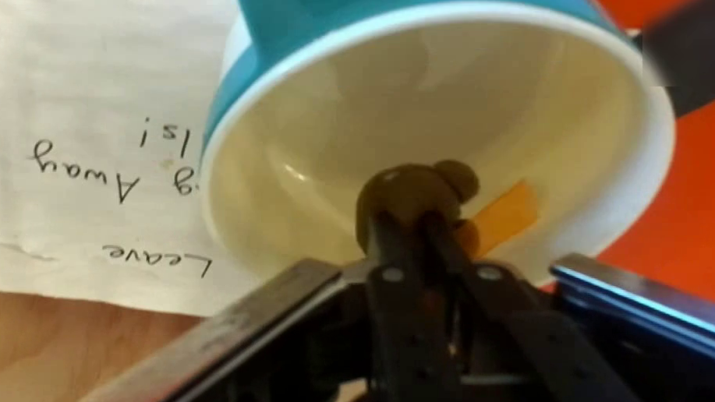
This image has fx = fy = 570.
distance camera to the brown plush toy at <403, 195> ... 6.7 in.
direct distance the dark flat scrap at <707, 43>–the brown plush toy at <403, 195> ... 4.5 in.
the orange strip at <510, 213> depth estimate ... 7.3 in.
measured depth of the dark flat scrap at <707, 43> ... 7.7 in.
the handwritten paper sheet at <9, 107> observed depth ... 7.8 in.
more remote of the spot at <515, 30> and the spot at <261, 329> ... The spot at <515, 30>.
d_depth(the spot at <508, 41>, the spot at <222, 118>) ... 1.3 in.
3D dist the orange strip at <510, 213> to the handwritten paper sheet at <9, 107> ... 7.0 in.
